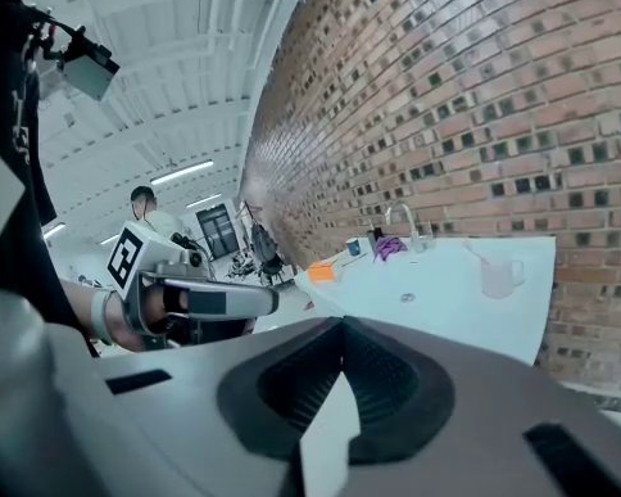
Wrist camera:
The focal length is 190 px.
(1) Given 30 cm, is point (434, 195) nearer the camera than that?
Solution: Nope
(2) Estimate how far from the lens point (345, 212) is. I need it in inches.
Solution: Maybe 50.5 in.
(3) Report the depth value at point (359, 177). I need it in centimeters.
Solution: 100.4 cm from the camera.
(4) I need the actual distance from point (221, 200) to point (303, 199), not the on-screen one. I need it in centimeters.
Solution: My estimate is 449.1 cm.
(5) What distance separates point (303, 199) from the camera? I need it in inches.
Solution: That's 72.1 in.
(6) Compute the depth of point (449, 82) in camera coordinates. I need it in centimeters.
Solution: About 39.1 cm.
